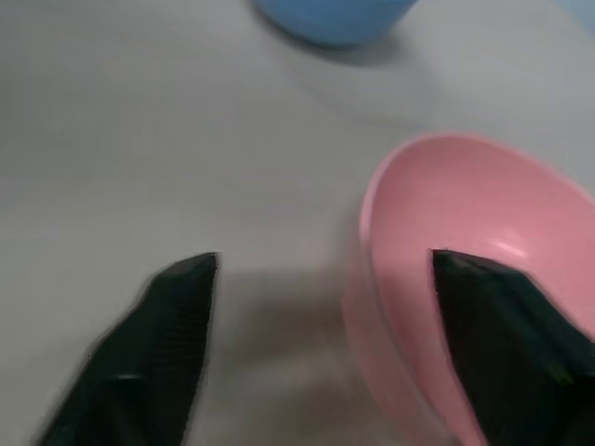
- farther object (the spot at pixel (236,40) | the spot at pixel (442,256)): the spot at pixel (236,40)
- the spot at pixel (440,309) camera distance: 95mm
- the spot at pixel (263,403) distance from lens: 120mm
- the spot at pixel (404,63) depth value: 281mm
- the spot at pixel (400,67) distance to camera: 276mm
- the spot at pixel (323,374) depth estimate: 135mm
